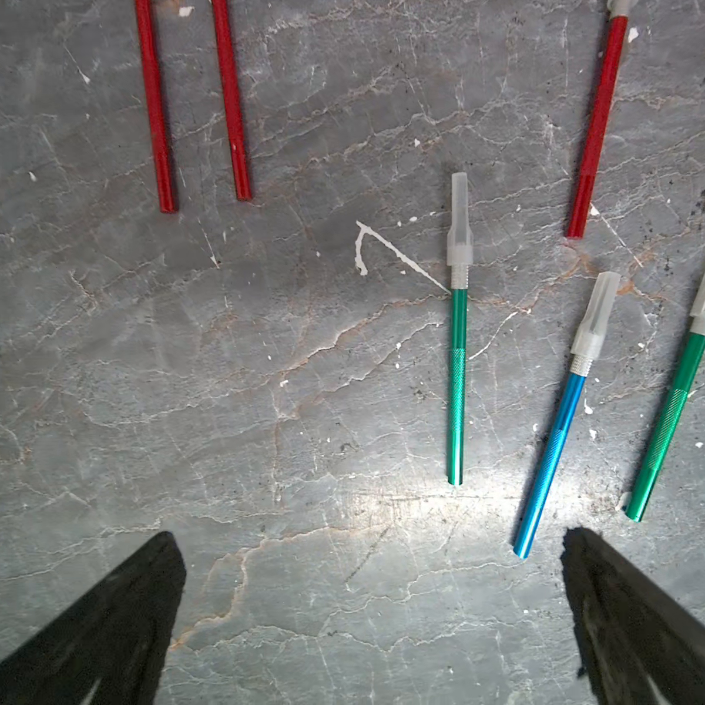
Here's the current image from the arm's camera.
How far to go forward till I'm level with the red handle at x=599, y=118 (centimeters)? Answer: Roughly 14.7 cm.
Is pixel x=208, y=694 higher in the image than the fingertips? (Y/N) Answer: N.
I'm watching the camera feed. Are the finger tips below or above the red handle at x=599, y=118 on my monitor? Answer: Below.
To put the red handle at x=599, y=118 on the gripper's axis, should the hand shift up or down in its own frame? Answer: Up.
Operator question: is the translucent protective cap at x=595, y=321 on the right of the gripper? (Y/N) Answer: Y
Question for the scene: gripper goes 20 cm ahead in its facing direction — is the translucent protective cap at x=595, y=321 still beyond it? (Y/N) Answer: N
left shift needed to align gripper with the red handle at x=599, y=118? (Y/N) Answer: N
